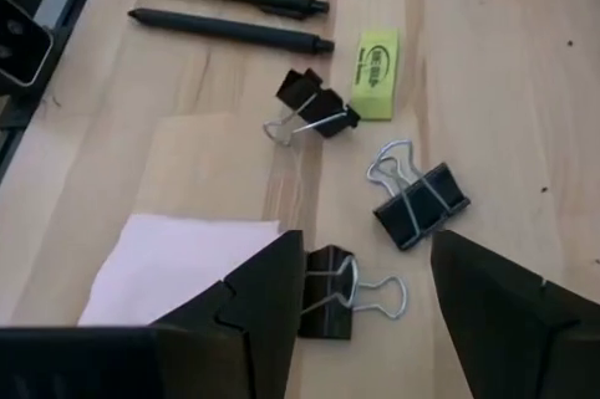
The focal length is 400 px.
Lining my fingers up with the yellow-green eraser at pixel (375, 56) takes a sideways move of 12 millimeters to the right.
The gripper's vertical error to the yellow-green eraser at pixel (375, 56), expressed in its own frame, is 41 millimeters up.
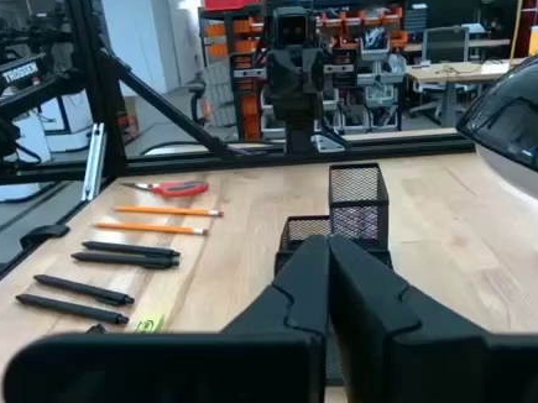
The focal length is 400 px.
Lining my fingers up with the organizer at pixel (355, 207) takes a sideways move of 51 millimeters to the right.
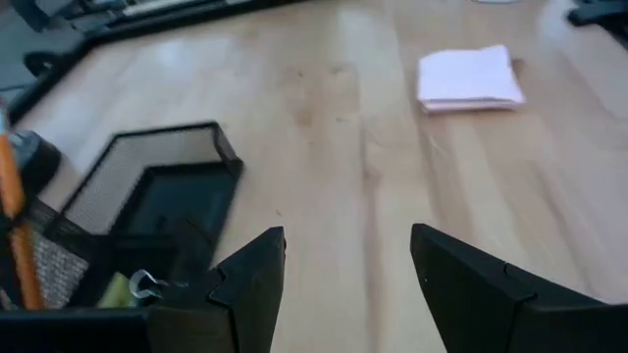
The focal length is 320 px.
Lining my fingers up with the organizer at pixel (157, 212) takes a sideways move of 147 millimeters to the left.
